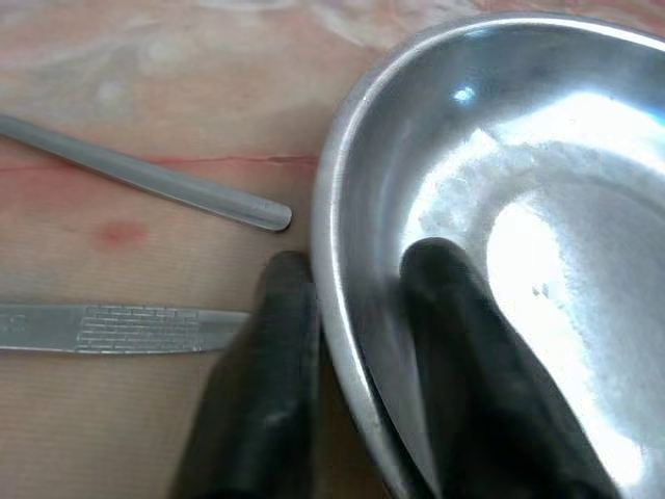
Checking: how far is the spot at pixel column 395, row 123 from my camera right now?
The spot at pixel column 395, row 123 sits about 4.9 inches away.
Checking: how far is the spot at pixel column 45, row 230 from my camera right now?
The spot at pixel column 45, row 230 sits about 4.2 inches away.
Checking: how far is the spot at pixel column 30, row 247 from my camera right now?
The spot at pixel column 30, row 247 sits about 4.1 inches away.
